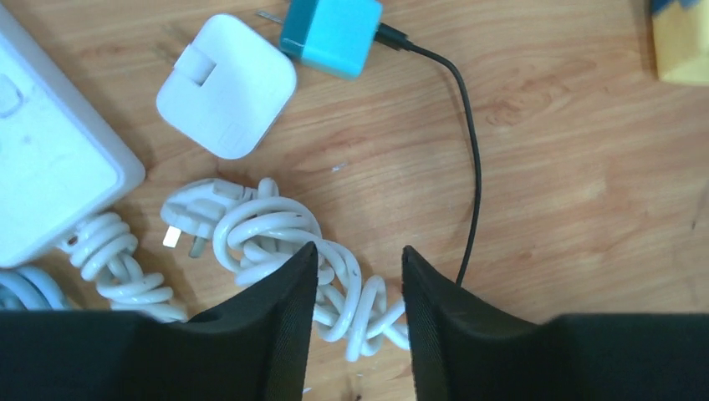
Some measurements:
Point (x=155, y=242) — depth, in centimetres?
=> 21.2
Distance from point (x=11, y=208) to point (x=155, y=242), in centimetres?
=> 6.5
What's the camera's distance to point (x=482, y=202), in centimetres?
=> 23.8
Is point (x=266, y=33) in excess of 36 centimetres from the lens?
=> No
